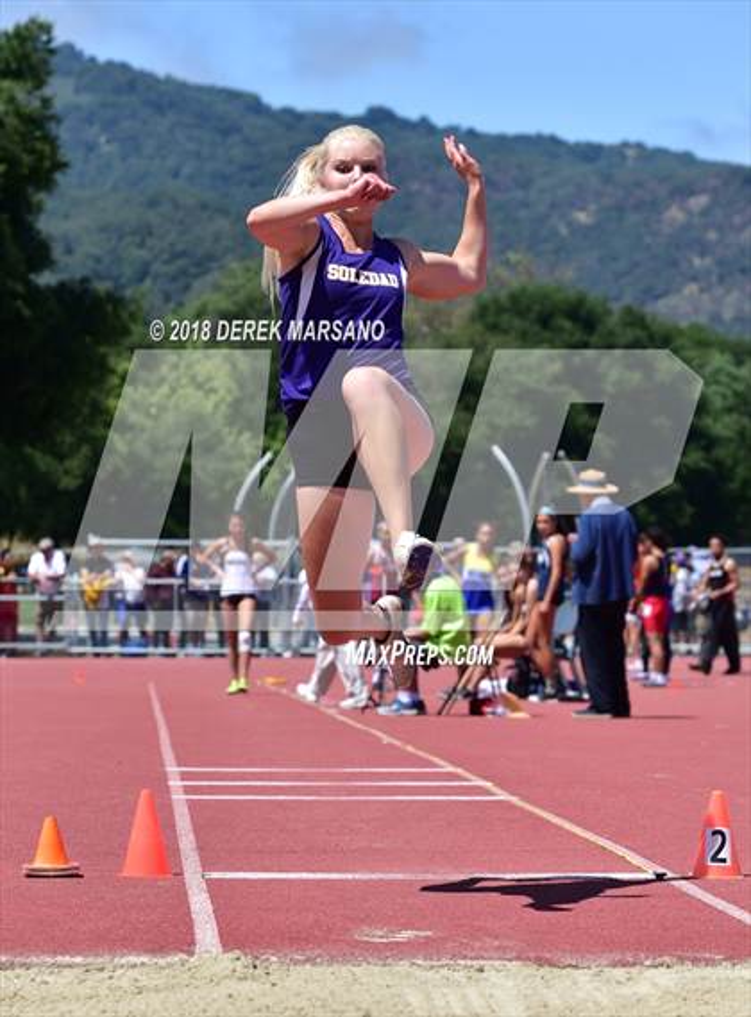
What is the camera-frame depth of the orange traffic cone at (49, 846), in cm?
855.5
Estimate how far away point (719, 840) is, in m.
8.547
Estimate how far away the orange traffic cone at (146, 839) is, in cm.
867.2
